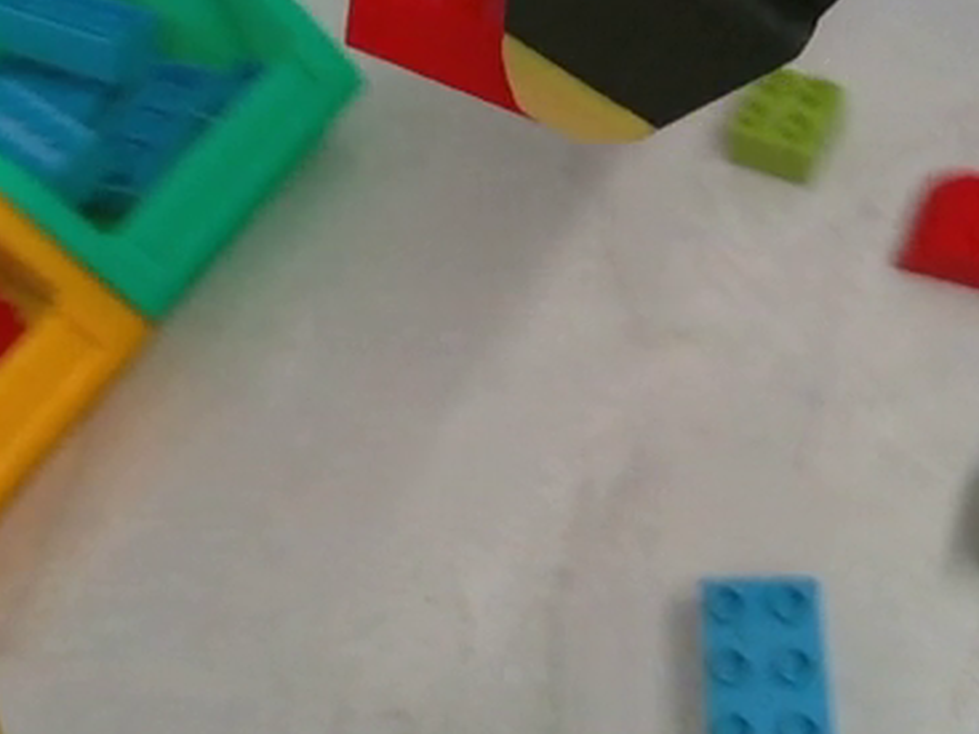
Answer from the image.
In the photo, does the green bin located at 246,196 lie right or left of the small lime brick located at 785,124?
Answer:
left
In this gripper camera view, is the small lime brick located at 785,124 narrow enough to fit between fingers that open to 2 centimetres? Answer yes or no.
Answer:
no
Taking the green bin located at 246,196 as the fixed target, in which direction, right or left, must the blue brick located at 769,705 travel within the frame?
Answer:
left
Vertically in the frame, which direction is the blue brick located at 769,705 from the small lime brick located at 785,124: down or up?
Answer:
down
Looking at the frame, which way is the blue brick located at 769,705 from the green bin located at 246,196, up or down?
Answer:
down
